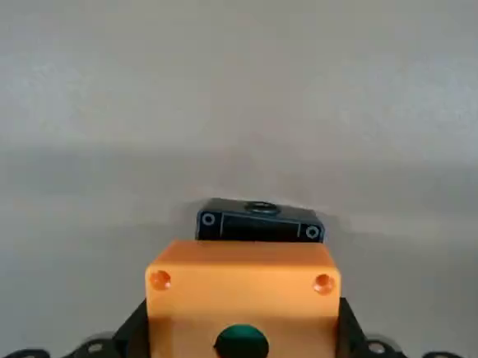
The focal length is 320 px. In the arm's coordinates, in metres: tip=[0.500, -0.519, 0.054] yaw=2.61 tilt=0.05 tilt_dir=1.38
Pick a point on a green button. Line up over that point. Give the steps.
Green button: pixel (243, 344)
Spot straight below the gripper: (247, 305)
Gap right in the picture ≈ 0.000 m
Gap up in the picture ≈ -0.001 m
Picture right, in the arm's axes = (cos(yaw), sin(yaw)) = (cos(2.61), sin(2.61)) = (-0.862, 0.507)
Picture up, in the arm's axes = (-sin(yaw), cos(yaw)) = (-0.507, -0.862)
Move = gap right * picture right + gap up * picture up = 0.000 * (-0.862, 0.507) + (-0.001) * (-0.507, -0.862) = (0.001, 0.001) m
Goal = tip + move = (0.500, -0.519) + (0.001, 0.001) = (0.501, -0.518) m
Length of the move = sqrt(0.001^2 + 0.001^2) = 0.001 m
Lined up before the move (within 0.02 m)? 0.001 < 0.02, so yes
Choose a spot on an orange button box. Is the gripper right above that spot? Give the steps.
Orange button box: pixel (243, 276)
Spot straight below the gripper: (247, 305)
Gap right in the picture ≈ 0.000 m
Gap up in the picture ≈ 0.028 m
Picture right, in the arm's axes = (cos(yaw), sin(yaw)) = (cos(2.61), sin(2.61)) = (-0.862, 0.507)
Picture up, in the arm's axes = (-sin(yaw), cos(yaw)) = (-0.507, -0.862)
Move = gap right * picture right + gap up * picture up = 0.000 * (-0.862, 0.507) + 0.028 * (-0.507, -0.862) = (-0.014, -0.024) m
Goal = tip + move = (0.500, -0.519) + (-0.014, -0.024) = (0.486, -0.543) m
Length of the move = sqrt((-0.014)^2 + (-0.024)^2) = 0.028 m
Lined up (within 0.02 m)? 0.028 >= 0.02, so no
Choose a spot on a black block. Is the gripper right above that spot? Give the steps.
Black block: pixel (259, 223)
Spot straight below the gripper: (247, 305)
Gap right in the picture ≈ 0.006 m
Gap up in the picture ≈ 0.036 m
Picture right, in the arm's axes = (cos(yaw), sin(yaw)) = (cos(2.61), sin(2.61)) = (-0.862, 0.507)
Picture up, in the arm's axes = (-sin(yaw), cos(yaw)) = (-0.507, -0.862)
Move = gap right * picture right + gap up * picture up = 0.006 * (-0.862, 0.507) + 0.036 * (-0.507, -0.862) = (-0.023, -0.028) m
Goal = tip + move = (0.500, -0.519) + (-0.023, -0.028) = (0.477, -0.547) m
Length of the move = sqrt((-0.023)^2 + (-0.028)^2) = 0.036 m
Lined up (within 0.02 m)? 0.036 >= 0.02, so no
